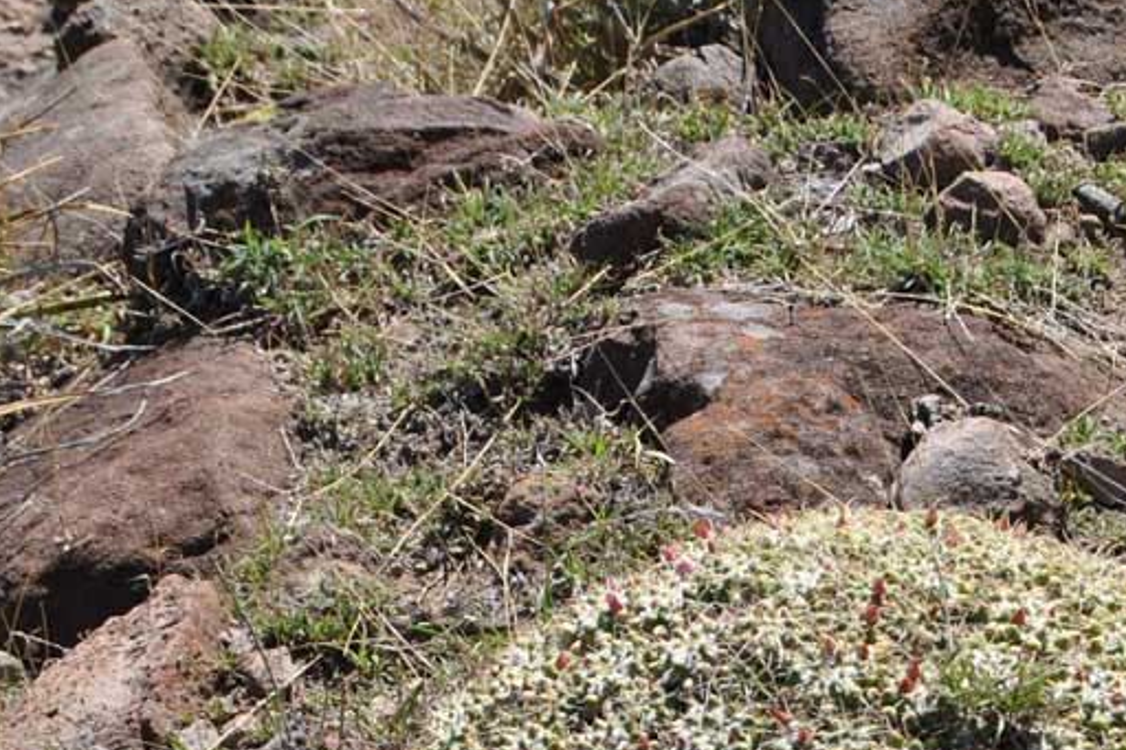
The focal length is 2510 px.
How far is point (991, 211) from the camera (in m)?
5.520
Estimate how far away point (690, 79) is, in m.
6.340
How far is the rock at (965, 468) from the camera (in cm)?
473.8
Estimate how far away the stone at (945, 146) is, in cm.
565.2
